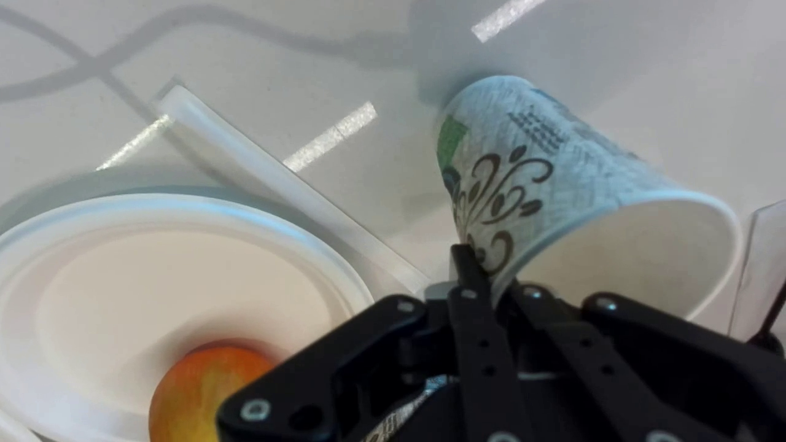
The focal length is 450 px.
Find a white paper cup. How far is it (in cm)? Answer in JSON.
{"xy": [577, 223], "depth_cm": 11.9}
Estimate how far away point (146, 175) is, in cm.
21.4
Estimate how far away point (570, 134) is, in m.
0.150
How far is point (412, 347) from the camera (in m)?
0.119
